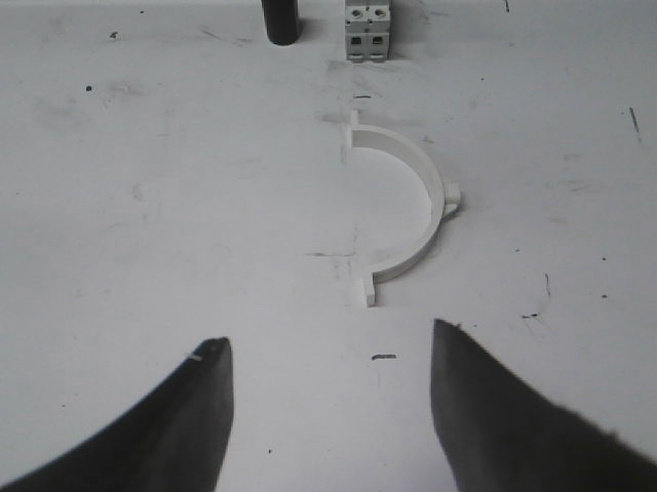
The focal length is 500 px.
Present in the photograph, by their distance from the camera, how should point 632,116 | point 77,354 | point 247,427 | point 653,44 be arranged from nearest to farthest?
point 247,427
point 77,354
point 632,116
point 653,44

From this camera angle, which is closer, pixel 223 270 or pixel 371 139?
pixel 223 270

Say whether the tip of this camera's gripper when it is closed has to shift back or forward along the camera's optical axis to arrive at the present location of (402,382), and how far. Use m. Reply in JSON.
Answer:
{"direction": "forward", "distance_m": 0.196}

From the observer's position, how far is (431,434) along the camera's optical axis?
0.978 ft

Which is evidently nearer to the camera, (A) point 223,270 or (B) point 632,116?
(A) point 223,270

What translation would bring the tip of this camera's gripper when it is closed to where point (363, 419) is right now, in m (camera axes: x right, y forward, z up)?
(0.020, 0.187, -0.079)

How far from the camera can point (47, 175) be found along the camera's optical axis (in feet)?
1.303

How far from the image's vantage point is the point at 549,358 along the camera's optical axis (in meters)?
0.314

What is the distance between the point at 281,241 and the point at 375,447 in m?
0.149

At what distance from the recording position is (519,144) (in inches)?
15.32

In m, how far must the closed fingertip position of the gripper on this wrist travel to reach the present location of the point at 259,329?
0.224

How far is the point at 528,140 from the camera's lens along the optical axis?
0.390 metres

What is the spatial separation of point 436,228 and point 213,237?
0.521ft

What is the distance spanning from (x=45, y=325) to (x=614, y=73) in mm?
470

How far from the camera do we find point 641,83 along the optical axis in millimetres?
409

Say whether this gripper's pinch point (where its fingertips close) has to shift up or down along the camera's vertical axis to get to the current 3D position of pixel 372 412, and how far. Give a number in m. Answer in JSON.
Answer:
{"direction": "down", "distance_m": 0.076}

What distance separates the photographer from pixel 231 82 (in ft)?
1.424

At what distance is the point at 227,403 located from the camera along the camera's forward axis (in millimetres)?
108

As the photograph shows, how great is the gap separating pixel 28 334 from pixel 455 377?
12.98 inches

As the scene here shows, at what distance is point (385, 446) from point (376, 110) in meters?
0.253

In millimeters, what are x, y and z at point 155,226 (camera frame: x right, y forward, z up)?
(-125, 372, 6)

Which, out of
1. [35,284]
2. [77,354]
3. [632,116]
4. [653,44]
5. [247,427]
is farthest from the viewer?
[653,44]

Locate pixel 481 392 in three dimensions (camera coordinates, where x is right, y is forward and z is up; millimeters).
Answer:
(26, 86, -27)

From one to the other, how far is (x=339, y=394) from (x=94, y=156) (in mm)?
266

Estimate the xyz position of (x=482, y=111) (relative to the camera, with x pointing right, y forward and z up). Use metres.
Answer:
(0.126, 0.406, 0.098)

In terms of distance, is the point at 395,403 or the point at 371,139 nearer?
the point at 395,403

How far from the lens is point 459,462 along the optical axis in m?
0.100
